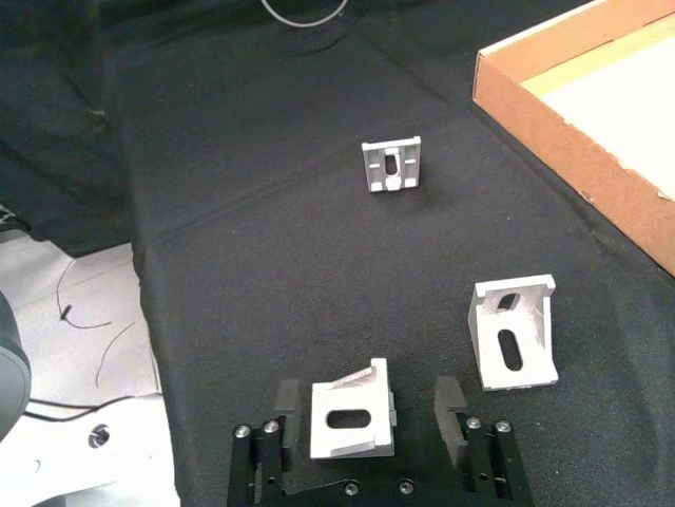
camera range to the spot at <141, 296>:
0.28 meters
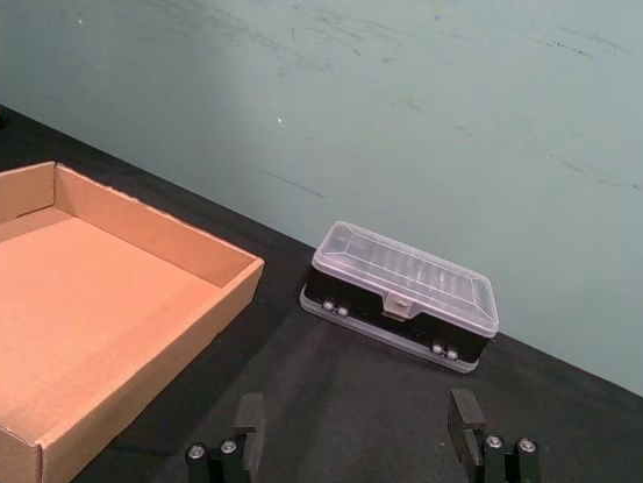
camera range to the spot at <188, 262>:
0.37 meters
